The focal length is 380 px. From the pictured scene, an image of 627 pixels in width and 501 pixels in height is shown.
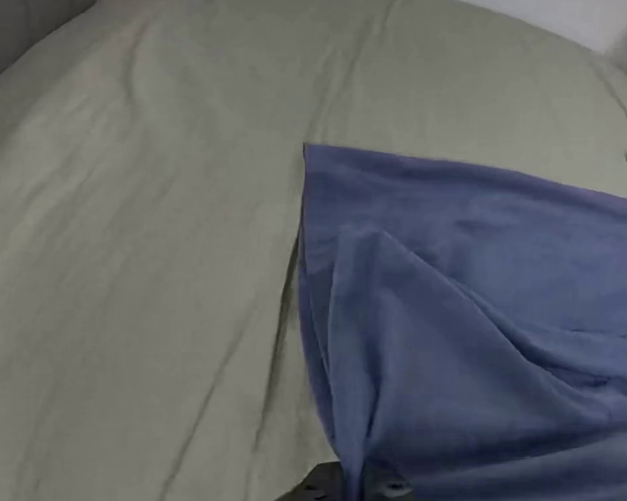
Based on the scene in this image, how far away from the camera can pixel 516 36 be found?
26.22 inches

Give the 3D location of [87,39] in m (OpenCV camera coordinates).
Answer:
(-0.377, -0.364, 0.504)

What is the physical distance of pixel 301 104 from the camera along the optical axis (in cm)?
36.7

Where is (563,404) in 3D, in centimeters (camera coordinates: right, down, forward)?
(13.6, 8.0, 16.2)

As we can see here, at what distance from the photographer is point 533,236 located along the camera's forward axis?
257 millimetres

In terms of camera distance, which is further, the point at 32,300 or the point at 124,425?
the point at 32,300

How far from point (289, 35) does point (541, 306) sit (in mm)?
476

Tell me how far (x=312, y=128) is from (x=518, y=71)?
41.5 centimetres

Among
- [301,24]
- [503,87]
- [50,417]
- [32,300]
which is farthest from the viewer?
[301,24]

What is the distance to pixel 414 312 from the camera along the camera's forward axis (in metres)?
0.196

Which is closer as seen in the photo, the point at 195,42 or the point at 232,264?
the point at 232,264

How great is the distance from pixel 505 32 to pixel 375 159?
65.4cm

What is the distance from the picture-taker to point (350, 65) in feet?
1.436

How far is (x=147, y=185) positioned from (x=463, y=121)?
323 millimetres

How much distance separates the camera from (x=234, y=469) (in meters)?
0.167

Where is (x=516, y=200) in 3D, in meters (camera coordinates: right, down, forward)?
(0.166, -0.047, 0.282)

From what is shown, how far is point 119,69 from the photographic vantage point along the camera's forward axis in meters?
0.419

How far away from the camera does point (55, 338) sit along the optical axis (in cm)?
20.3

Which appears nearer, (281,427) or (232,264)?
(281,427)

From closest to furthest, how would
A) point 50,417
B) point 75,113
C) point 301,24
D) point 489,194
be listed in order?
point 50,417 → point 489,194 → point 75,113 → point 301,24

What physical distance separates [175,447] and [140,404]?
32 mm

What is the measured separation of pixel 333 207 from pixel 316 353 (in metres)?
0.110

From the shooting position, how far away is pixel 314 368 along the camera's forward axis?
20.1 cm
